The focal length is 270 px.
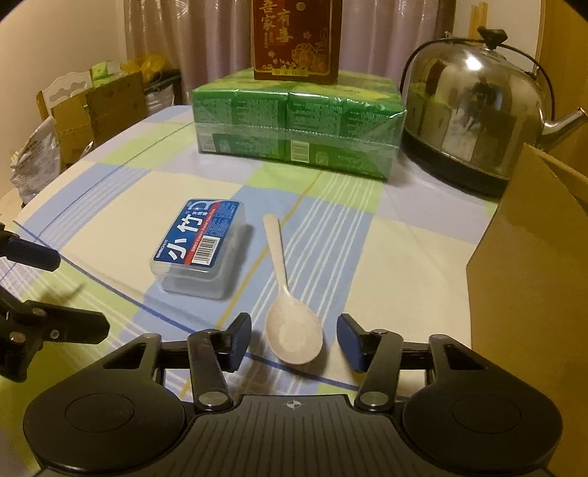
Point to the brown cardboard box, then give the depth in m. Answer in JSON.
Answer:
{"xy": [529, 253], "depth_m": 0.114}

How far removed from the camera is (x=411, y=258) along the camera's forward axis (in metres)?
0.226

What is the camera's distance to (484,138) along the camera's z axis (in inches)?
10.82

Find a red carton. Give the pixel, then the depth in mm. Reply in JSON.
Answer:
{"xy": [296, 39], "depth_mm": 261}

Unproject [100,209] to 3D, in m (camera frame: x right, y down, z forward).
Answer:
(-0.231, -0.053, 0.269)

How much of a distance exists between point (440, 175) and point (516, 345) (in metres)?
0.286

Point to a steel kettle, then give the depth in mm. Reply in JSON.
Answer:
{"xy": [478, 121], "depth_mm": 268}

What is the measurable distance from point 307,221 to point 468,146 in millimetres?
250

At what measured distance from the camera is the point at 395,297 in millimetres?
198

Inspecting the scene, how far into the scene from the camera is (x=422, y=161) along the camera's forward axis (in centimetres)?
33.9

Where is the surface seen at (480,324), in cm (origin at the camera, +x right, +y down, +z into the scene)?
(13.5, 5.1, 16.1)

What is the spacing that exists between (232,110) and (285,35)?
12.0 cm

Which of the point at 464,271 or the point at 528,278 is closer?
the point at 528,278

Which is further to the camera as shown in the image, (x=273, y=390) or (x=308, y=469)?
(x=273, y=390)

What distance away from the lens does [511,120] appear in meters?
0.243

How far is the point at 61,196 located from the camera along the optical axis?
294 millimetres

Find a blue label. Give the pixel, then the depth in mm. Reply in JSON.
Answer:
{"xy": [200, 248], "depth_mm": 186}

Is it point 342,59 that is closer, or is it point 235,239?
point 235,239

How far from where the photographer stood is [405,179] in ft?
1.053

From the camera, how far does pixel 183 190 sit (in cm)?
29.1

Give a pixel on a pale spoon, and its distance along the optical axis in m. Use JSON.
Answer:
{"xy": [290, 315], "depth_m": 0.143}

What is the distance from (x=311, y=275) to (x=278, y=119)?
191mm
